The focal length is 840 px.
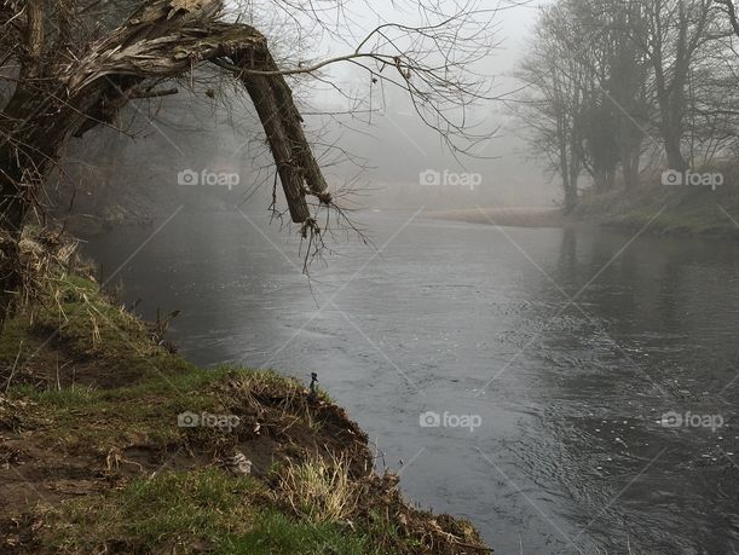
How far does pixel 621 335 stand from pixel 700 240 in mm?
20277

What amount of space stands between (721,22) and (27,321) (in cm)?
3699

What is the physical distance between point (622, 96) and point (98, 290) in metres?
36.0

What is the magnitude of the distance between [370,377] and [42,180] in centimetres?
619

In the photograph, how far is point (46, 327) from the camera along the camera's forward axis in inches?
413

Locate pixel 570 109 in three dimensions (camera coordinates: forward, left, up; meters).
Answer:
(48.04, -11.69, 9.79)

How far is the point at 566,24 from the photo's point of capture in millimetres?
46288

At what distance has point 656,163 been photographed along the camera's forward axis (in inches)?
1993

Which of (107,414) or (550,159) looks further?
(550,159)

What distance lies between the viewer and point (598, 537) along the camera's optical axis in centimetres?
716

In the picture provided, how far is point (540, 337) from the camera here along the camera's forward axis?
596 inches

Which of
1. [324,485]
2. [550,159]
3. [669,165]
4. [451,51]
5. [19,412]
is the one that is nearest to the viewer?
[324,485]

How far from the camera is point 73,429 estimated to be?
723cm

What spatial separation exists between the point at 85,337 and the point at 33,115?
374cm

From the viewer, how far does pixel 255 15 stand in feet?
57.6

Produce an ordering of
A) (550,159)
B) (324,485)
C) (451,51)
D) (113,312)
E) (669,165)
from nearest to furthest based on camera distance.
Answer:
(324,485), (451,51), (113,312), (669,165), (550,159)

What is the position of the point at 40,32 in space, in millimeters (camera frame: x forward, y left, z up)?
(7247, 2763, 2075)

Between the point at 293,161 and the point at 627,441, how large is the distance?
4.91m

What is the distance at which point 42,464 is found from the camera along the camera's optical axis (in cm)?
648

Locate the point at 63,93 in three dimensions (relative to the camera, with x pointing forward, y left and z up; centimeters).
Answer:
(703, 249, 151)

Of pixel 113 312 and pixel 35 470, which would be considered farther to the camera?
pixel 113 312

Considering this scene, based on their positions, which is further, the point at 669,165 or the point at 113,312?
the point at 669,165

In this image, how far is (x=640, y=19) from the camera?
41.1m
